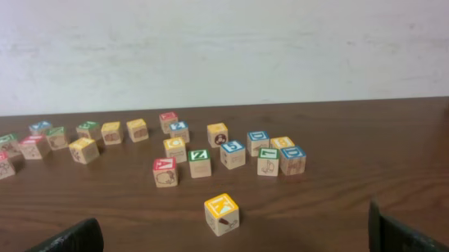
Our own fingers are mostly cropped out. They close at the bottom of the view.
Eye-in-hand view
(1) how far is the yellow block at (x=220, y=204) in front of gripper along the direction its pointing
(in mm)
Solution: Approximately 175 mm.
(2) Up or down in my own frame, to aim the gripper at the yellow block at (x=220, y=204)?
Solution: Down.
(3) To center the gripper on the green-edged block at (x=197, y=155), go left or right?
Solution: Left.
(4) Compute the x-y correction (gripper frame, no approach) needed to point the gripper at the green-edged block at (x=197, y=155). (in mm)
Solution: 53 mm to the left and 103 mm down.
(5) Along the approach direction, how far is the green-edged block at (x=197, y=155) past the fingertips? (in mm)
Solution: Approximately 277 mm.
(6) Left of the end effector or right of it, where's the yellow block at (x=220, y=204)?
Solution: Left.
